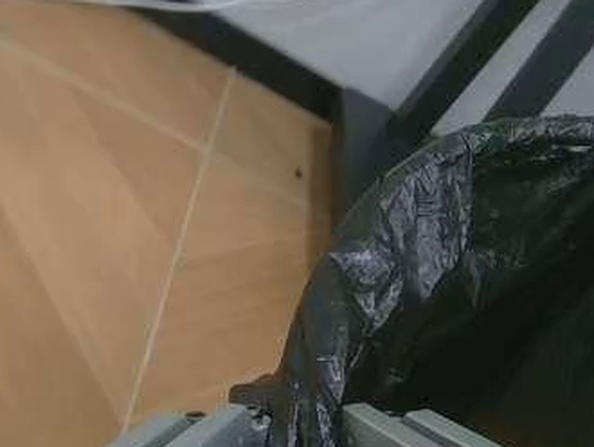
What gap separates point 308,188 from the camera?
34.68 inches

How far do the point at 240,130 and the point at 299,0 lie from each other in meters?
0.202

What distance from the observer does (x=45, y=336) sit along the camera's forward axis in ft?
1.731

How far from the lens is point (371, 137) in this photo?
2.860ft

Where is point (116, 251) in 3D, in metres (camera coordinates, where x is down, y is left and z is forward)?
(0.025, 0.164, 0.632)

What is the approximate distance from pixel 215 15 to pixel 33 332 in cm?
57.0

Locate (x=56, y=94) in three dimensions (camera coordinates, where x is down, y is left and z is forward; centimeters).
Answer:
(-13.8, 25.7, 74.4)

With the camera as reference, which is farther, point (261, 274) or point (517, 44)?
point (517, 44)

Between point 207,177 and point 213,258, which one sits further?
point 207,177

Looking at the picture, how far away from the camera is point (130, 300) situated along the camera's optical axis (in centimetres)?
60.1

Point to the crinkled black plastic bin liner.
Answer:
[461,242]

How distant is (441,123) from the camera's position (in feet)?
3.404

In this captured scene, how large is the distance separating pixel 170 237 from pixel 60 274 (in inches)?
5.24

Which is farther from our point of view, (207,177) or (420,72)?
(420,72)

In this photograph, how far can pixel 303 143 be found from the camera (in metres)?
0.956

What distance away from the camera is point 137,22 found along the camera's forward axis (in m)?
0.941

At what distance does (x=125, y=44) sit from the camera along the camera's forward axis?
0.891 meters

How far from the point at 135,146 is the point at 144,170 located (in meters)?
0.035
